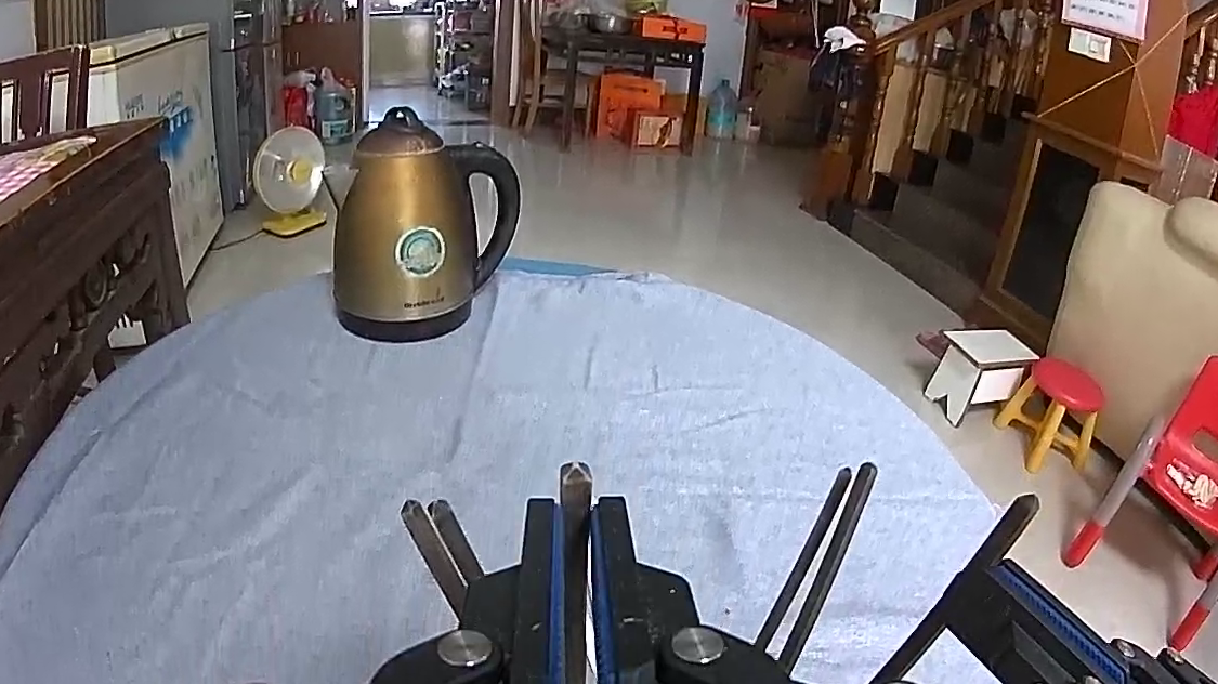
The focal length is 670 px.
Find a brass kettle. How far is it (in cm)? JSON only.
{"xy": [405, 275], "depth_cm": 66.2}
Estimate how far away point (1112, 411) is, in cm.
143.0
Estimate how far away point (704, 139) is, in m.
4.599
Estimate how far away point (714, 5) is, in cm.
443.3
